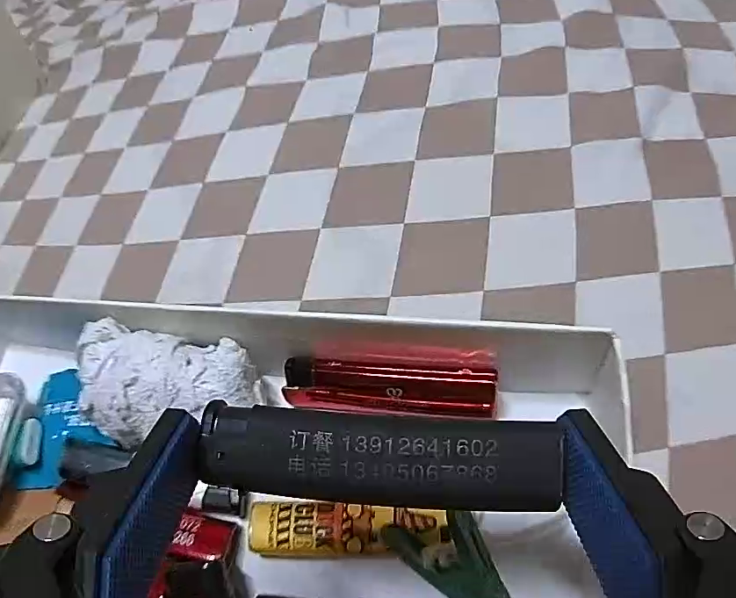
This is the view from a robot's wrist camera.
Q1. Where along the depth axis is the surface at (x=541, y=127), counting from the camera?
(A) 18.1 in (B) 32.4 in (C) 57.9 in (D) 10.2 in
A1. (D) 10.2 in

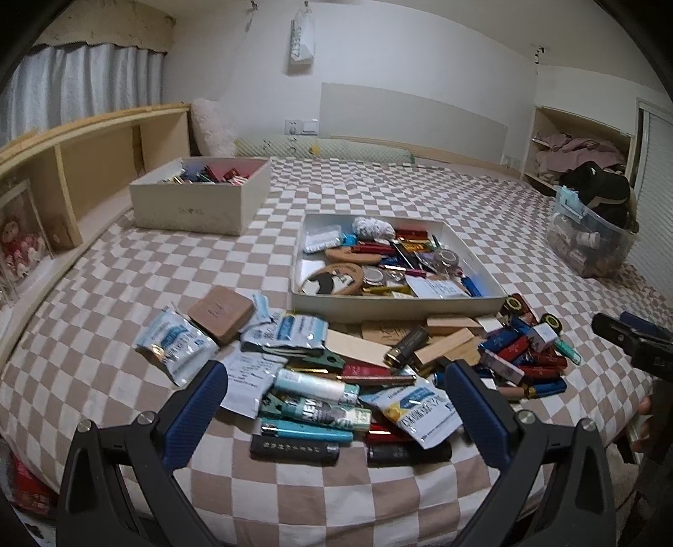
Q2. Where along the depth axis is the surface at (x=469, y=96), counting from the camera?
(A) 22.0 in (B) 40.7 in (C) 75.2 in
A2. (B) 40.7 in

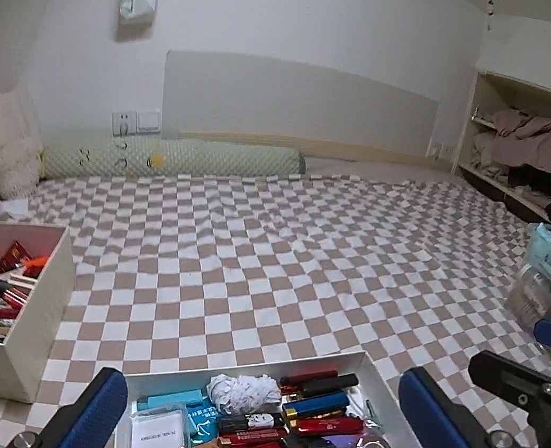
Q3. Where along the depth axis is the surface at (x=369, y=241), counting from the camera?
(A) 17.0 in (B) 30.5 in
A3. (B) 30.5 in

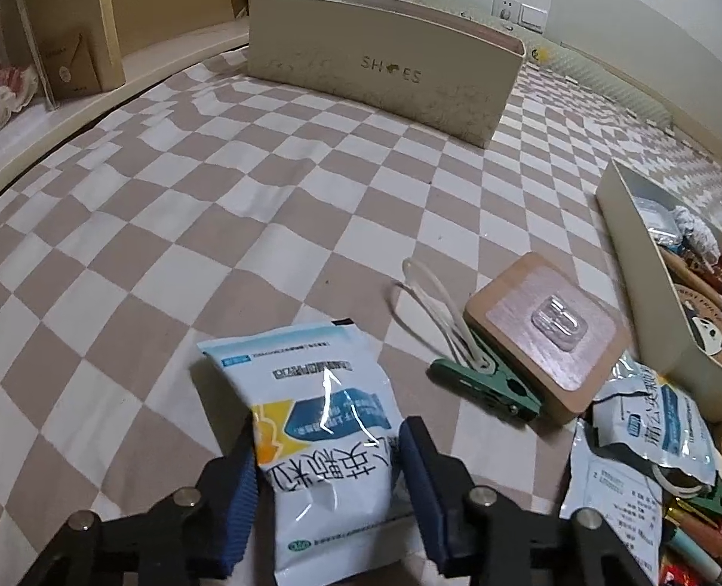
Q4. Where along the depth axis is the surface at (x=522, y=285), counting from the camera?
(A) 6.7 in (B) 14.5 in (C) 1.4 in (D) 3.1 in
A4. (A) 6.7 in

